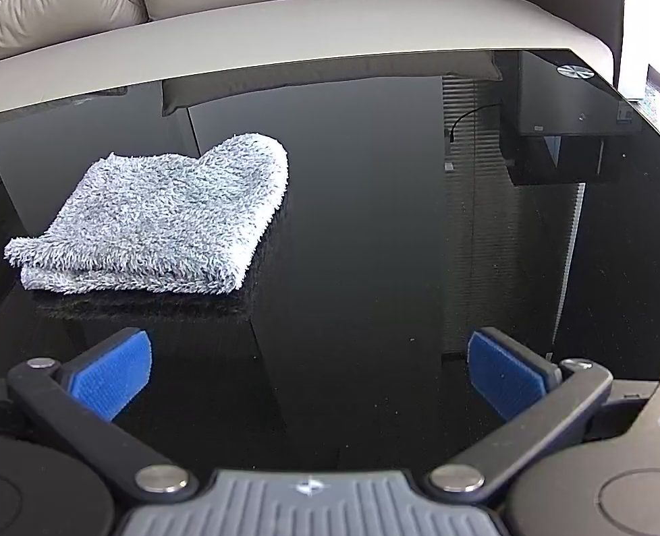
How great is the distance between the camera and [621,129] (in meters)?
0.339

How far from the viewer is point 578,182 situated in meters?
0.288

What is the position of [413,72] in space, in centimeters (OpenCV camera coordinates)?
(8.5, -19.4, 46.9)

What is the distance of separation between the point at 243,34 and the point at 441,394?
813mm

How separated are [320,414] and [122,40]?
3.487ft

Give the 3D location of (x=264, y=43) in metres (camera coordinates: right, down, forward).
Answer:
(-0.105, -0.363, 0.752)

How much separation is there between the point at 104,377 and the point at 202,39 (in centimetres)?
87.5

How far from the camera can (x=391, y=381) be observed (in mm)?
196

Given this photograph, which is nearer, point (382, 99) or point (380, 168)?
point (380, 168)

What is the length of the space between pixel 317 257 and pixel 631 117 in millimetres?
299

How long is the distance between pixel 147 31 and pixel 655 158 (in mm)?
1064

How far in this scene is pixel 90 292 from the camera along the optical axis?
26.3cm

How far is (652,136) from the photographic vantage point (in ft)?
1.070

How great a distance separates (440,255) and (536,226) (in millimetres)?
60

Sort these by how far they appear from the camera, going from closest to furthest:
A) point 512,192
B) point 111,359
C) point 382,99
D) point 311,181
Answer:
point 111,359 → point 512,192 → point 311,181 → point 382,99

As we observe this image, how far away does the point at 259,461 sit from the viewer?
0.571 feet

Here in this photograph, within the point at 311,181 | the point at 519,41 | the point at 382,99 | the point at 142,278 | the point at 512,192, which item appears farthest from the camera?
the point at 519,41

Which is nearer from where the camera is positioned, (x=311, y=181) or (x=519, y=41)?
(x=311, y=181)

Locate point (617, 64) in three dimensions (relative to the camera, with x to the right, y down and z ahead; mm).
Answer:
(485, -325, 686)

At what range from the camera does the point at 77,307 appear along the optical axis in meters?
0.252

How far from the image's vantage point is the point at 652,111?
1354 millimetres

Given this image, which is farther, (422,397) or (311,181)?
(311,181)

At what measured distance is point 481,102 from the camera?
39.6 cm
